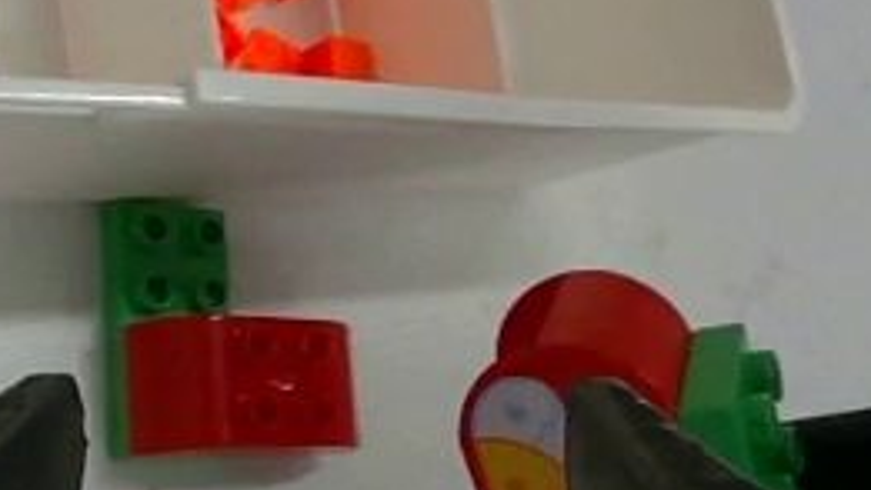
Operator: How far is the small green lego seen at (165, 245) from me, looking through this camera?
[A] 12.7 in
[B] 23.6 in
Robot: A
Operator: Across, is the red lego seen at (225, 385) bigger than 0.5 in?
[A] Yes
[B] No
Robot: A
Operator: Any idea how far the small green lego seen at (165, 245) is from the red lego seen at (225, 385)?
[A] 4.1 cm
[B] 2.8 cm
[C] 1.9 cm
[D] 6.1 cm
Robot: A
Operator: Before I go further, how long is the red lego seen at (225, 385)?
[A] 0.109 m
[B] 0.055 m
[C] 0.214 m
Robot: B
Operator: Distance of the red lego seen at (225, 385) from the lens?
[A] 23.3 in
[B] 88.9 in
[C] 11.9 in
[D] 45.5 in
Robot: C
